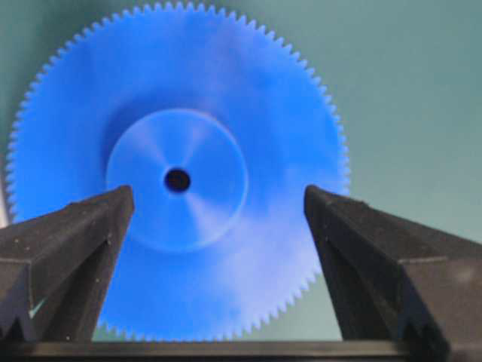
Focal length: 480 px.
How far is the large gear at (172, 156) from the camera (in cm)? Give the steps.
Real span ≈ 14.8 cm
Opposite edges: (74, 39), (292, 299)
Span in pixels = √((292 - 74)² + (299 - 39)²) = 339 px
Distance from the camera = focal length × real span / span in pixels = 480 × 14.8 / 339 = 21.0 cm
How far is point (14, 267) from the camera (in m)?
0.094
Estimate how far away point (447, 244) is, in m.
0.103
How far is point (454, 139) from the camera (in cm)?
22.6
